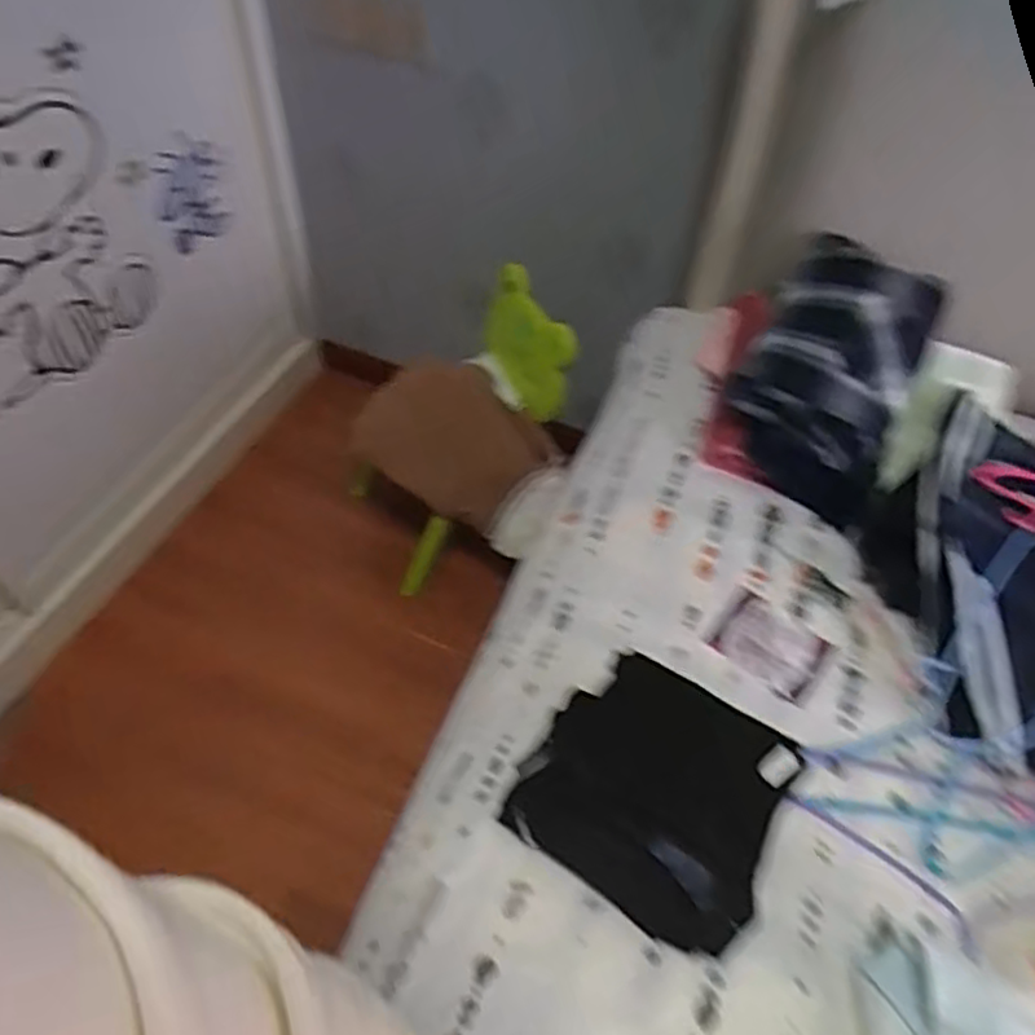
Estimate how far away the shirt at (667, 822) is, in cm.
68.7
